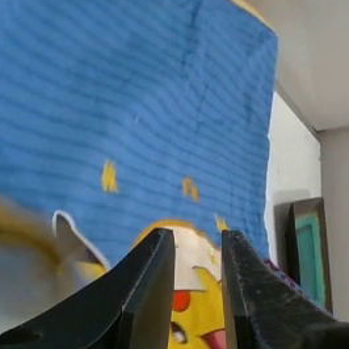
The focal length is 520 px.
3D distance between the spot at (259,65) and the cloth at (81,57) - 28.0cm
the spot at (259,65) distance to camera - 56.4cm
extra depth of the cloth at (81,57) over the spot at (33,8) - 4.9cm
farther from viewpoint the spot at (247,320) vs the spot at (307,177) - The spot at (307,177)
